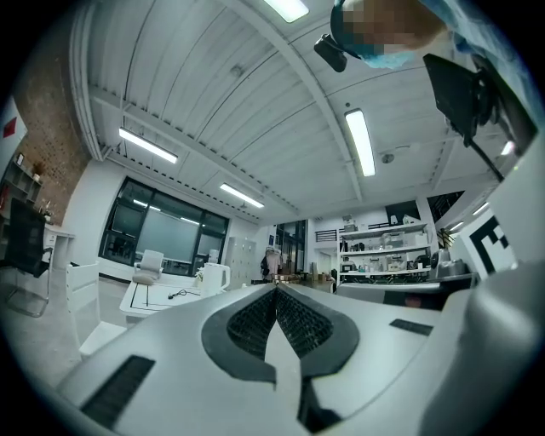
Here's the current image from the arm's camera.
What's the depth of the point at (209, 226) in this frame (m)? 4.06 meters
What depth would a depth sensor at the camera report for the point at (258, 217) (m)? 5.15 meters
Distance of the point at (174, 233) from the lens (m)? 3.16 meters
